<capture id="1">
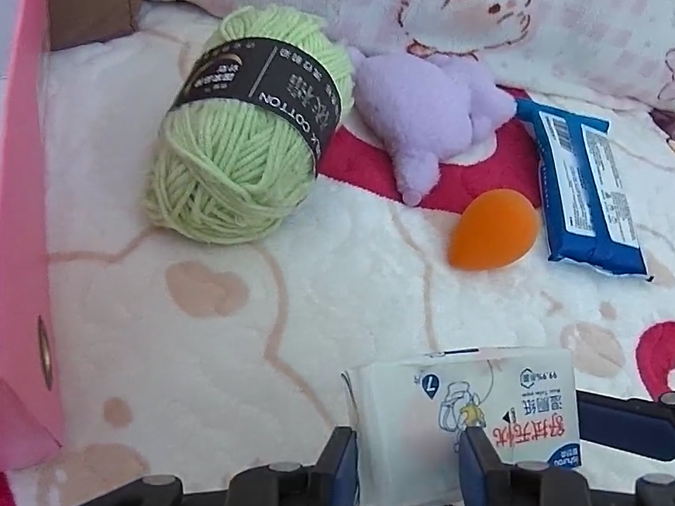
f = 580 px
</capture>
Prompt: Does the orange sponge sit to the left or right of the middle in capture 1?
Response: right

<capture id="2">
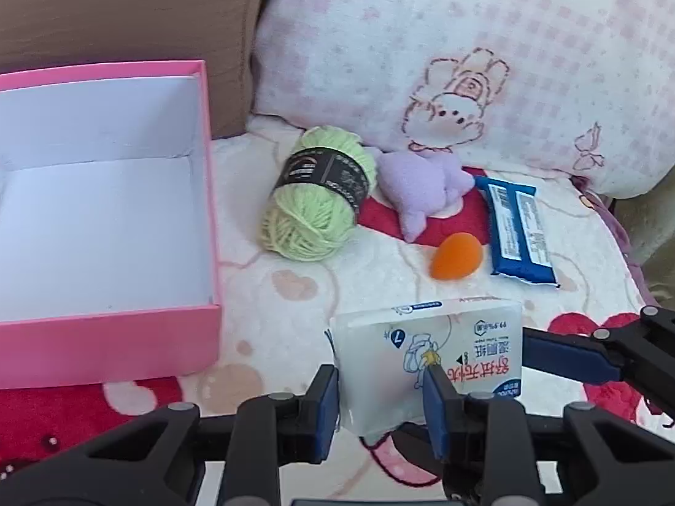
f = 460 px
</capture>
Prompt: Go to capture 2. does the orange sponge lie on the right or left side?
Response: right

